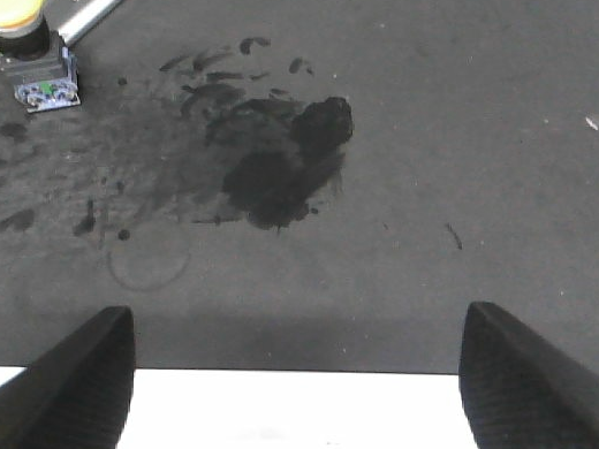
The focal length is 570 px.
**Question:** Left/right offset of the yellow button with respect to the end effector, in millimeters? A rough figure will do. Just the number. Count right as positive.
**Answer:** -157

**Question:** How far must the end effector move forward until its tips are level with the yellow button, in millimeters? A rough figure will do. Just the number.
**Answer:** 231

